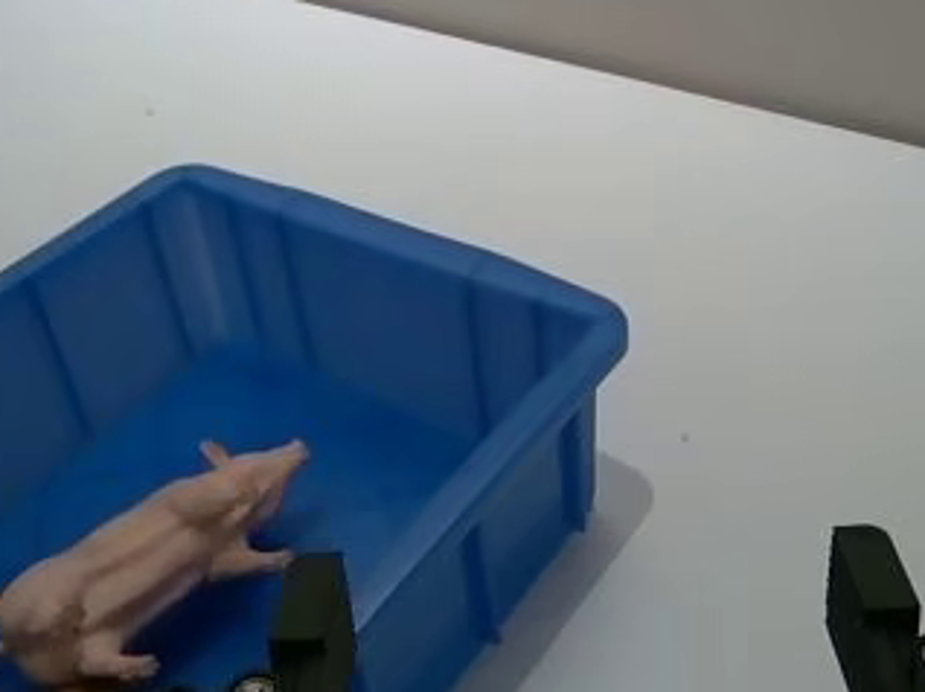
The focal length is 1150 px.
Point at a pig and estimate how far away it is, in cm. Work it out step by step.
Position in the image: (141, 556)
Opposite edges: (21, 669), (289, 484)
Span in pixels = √((289 - 21)² + (669 - 484)²) = 326 px
Physical span ≈ 8.2 cm
Distance from the camera = focal length · physical span / span in pixels = 1150 · 8.2 / 326 = 28.9 cm
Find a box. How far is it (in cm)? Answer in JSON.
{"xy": [420, 260], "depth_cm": 34.3}
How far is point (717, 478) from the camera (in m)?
0.363
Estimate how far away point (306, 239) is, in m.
0.364
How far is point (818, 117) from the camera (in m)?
0.542
